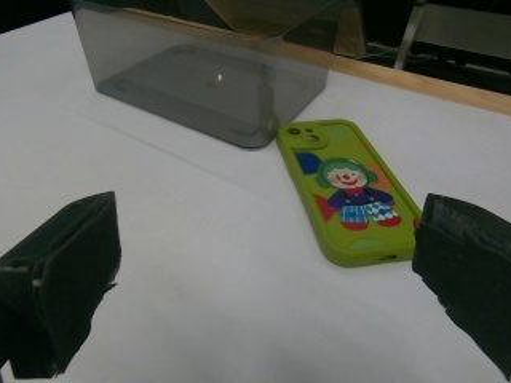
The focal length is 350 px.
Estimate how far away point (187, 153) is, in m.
0.307
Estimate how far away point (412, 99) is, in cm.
37.6
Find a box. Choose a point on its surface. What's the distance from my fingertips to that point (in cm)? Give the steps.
Where the fingertips would meet: at (258, 211), depth ≈ 11.2 cm
Box: at (209, 75), depth ≈ 28.1 cm
Forward = object depth - fingertip depth = 28.1 - 11.2 = 16.9 cm
Right of the fingertips ≈ -2.6 cm
Down from the fingertips ≈ -10.0 cm
Straight-line distance = √(forward² + right² + down²) = √(16.9² + (-2.6)² + (-10.0)²) = 19.8 cm
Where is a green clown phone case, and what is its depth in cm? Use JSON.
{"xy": [361, 209], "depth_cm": 24.3}
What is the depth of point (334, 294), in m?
0.207
